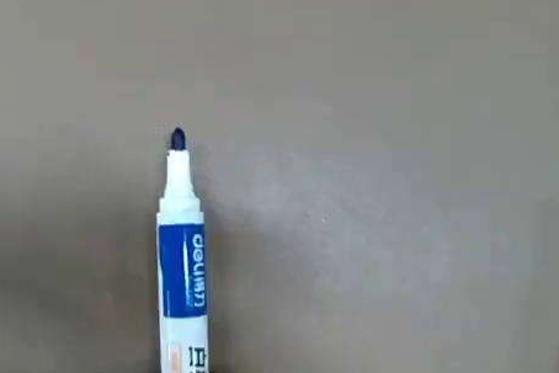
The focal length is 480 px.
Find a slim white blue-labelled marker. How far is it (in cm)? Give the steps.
Pixel: (180, 218)
Edge pixels: (160, 328), (207, 326)
Apparent span = √((207 - 160)² + (328 - 326)²) = 47 px
Real span ≈ 1.4 cm
Depth = focal length · real span / apparent span = 480 · 1.4 / 47 = 14.3 cm
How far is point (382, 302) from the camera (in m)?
0.15
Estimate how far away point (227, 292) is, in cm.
15.5
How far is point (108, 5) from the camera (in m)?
0.16
